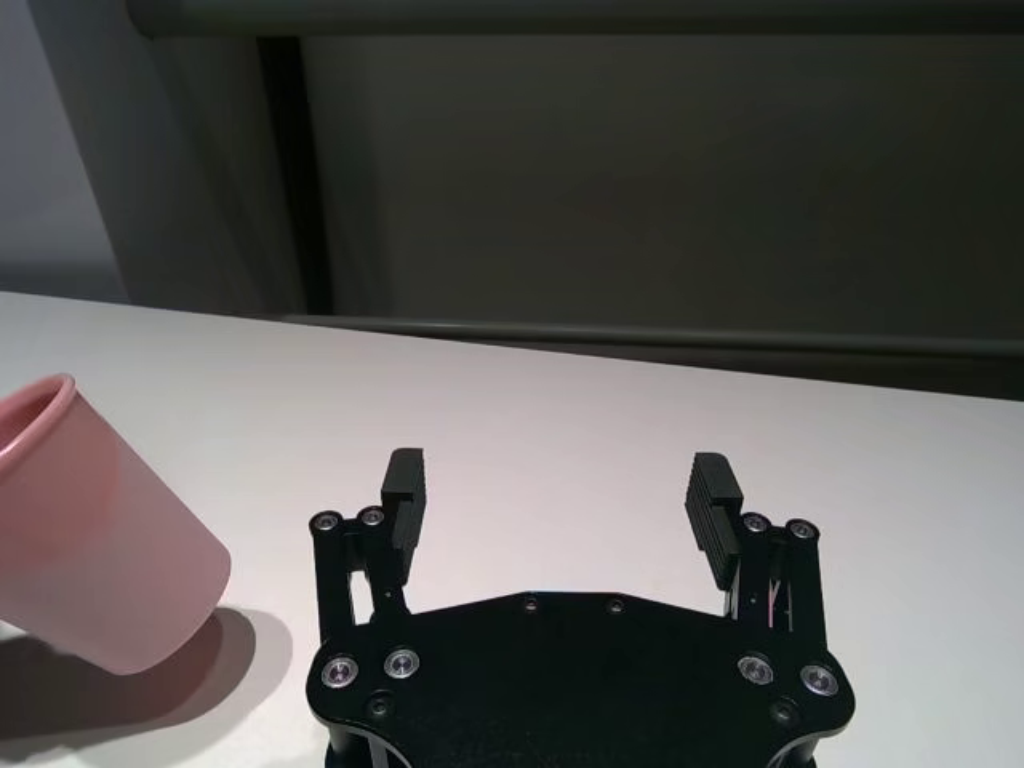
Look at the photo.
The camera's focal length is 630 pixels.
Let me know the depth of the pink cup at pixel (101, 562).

The picture puts the pink cup at pixel (101, 562) at a depth of 186 millimetres.

